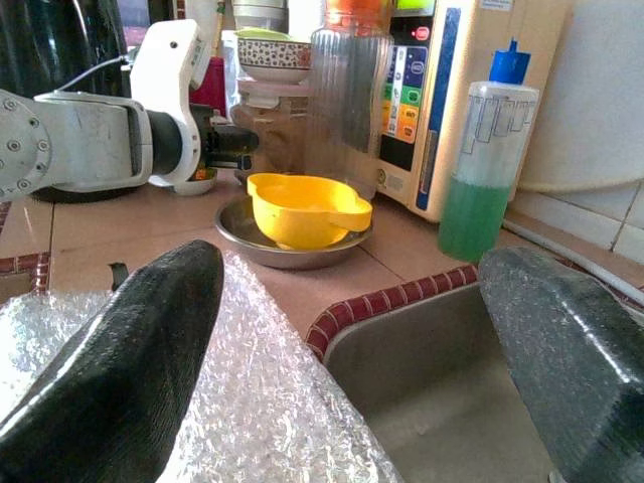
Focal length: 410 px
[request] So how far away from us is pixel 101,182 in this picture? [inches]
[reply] About 9.9 in.
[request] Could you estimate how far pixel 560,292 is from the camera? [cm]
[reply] About 7.2 cm.
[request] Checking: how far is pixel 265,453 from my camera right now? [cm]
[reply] About 19.1 cm.
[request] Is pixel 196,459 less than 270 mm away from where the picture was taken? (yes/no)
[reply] Yes.
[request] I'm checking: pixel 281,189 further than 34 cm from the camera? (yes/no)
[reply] Yes.
